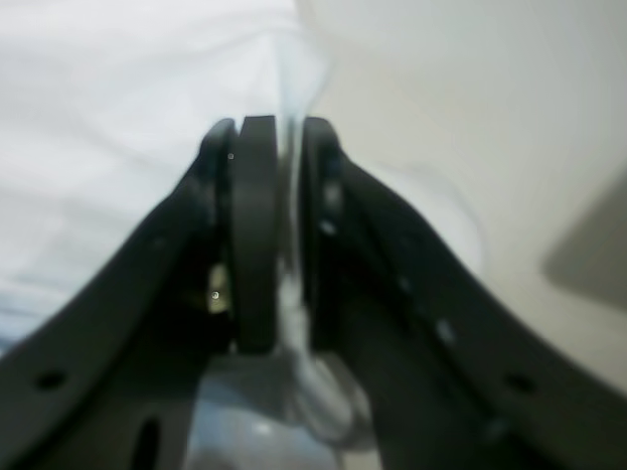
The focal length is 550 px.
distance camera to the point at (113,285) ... 7.6 centimeters
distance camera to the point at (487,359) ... 6.3 centimeters
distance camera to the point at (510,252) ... 19.8 centimeters
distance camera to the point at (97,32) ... 16.3 centimeters
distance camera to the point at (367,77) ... 19.3 centimeters
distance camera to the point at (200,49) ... 16.5 centimeters
